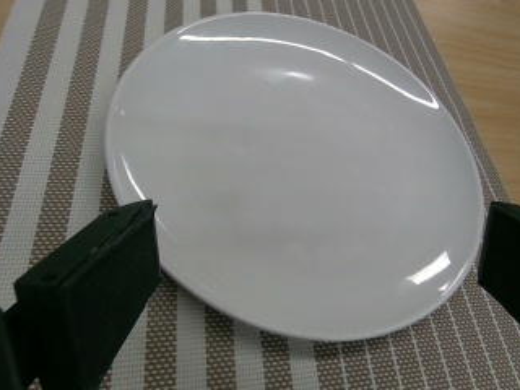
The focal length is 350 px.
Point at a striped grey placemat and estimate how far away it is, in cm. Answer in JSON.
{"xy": [28, 189], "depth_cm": 15.2}
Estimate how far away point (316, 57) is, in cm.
23.4
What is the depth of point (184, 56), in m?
0.200
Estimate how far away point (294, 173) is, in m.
0.194
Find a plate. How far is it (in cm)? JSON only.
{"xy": [291, 147], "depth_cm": 20.2}
